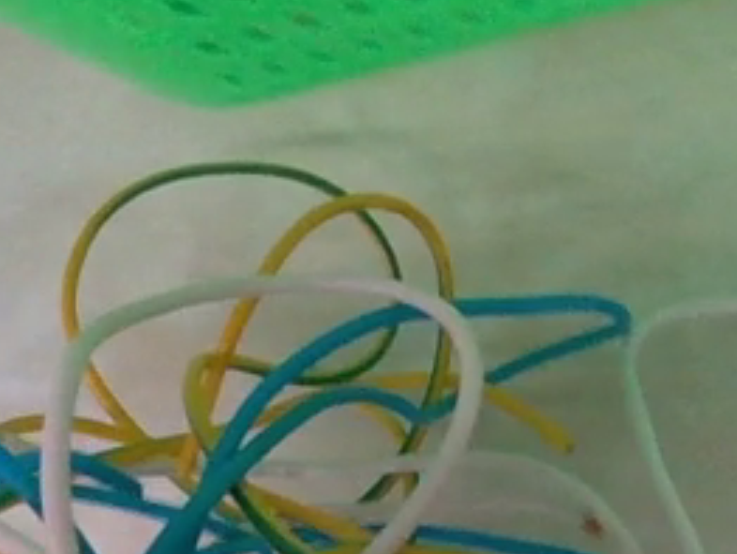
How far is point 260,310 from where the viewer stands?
0.555 ft

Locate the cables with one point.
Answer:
[263, 440]

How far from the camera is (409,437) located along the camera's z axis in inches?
5.76

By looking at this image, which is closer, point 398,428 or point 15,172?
point 398,428

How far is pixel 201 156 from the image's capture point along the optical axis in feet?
0.601

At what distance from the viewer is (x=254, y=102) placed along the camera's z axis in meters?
0.182

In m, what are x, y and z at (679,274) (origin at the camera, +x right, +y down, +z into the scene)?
(0.039, 0.000, 0.142)

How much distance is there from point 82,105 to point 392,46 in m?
0.070

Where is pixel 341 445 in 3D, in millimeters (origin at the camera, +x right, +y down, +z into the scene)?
(-4, 24, 158)

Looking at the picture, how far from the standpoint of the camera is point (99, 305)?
0.180 meters

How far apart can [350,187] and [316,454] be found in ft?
0.132

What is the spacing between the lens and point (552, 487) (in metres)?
0.137

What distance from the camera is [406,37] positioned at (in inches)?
6.06

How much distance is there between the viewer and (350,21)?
14.6cm

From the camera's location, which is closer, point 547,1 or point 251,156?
point 547,1

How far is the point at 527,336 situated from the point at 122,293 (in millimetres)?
69

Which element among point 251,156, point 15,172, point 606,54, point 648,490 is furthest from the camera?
point 15,172

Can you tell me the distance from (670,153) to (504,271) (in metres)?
0.027
